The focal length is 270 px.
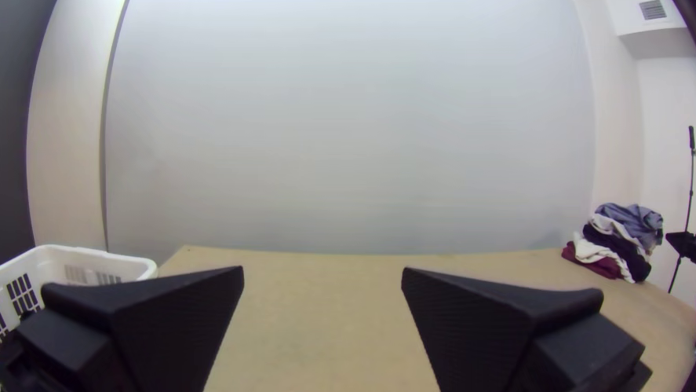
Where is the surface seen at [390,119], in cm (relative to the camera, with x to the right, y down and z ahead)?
(11.0, -19.5, 66.6)

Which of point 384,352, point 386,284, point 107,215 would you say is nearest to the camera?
point 384,352

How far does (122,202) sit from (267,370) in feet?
2.35

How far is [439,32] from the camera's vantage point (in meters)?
0.64

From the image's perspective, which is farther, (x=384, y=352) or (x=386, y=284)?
(x=386, y=284)

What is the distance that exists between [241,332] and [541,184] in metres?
1.00

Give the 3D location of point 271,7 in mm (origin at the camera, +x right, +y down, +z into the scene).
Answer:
(-183, -493, 559)

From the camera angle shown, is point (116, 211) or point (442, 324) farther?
point (116, 211)

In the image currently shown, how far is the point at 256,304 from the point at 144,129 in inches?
23.72

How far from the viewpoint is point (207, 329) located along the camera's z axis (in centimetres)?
6.9

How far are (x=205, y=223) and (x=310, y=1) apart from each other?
0.65 m

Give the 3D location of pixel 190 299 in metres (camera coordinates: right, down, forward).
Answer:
(-0.043, 0.029, 0.062)

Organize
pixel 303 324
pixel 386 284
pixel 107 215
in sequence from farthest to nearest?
pixel 107 215 → pixel 386 284 → pixel 303 324

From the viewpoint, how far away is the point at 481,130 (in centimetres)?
71.3

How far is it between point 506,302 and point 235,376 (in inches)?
8.82

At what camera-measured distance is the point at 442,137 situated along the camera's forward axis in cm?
69.8

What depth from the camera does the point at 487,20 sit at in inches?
25.48

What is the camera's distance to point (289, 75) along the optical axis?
606 millimetres

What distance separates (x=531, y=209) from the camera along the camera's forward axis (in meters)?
0.80

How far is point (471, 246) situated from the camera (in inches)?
30.64

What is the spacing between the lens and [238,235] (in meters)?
0.66

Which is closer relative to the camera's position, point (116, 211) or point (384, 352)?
point (384, 352)

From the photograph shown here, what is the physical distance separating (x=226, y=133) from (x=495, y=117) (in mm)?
762
